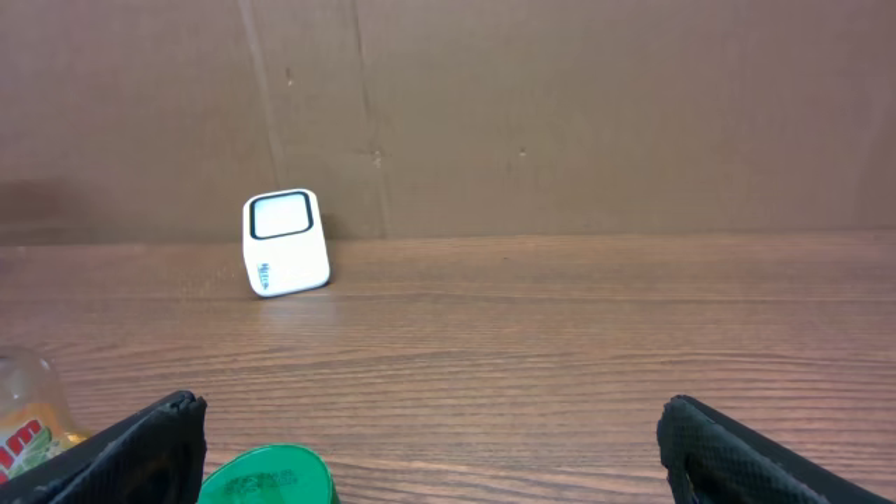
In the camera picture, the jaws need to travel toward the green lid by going down.
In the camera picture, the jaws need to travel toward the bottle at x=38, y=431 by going down.
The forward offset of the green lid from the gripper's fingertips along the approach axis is 0.073 m.
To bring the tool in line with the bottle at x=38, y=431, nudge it left.
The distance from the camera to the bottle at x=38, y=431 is 0.227 m.
